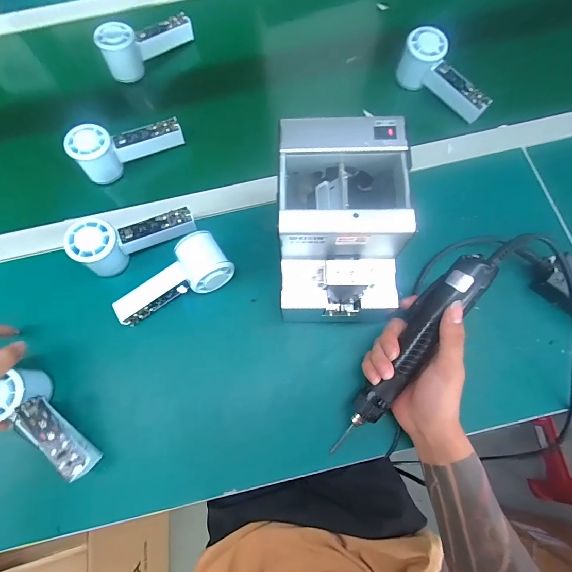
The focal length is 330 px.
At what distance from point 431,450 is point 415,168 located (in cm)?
40.7

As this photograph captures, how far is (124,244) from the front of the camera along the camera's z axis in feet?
1.349

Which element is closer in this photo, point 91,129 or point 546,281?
point 546,281

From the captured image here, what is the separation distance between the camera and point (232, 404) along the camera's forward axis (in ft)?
1.407

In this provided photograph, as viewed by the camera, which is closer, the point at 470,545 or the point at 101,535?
the point at 470,545

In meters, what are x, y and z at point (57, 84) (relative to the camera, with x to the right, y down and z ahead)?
(-0.489, -0.431, 0.711)

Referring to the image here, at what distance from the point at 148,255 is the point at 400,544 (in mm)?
513

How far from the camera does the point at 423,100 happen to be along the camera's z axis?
522mm

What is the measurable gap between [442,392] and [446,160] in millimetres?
354

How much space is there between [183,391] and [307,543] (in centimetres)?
26.3

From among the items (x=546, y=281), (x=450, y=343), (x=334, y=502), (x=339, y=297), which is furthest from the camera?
(x=334, y=502)

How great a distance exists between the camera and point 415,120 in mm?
541

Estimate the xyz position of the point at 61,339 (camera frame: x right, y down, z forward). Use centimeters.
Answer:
(-30.5, 7.3, 43.8)

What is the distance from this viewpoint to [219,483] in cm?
39.7

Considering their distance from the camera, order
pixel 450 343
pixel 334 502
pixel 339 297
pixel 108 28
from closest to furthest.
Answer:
pixel 450 343, pixel 339 297, pixel 334 502, pixel 108 28

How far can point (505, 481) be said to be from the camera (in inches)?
43.45

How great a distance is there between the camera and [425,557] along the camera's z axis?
1.327 feet

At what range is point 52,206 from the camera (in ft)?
2.329

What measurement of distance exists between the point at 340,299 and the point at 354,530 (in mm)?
324

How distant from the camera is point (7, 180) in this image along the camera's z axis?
63.1 cm

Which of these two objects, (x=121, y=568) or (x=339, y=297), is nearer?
(x=339, y=297)

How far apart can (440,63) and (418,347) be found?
16.48 inches

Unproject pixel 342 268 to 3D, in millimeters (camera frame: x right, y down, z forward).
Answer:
(56, -16, 323)
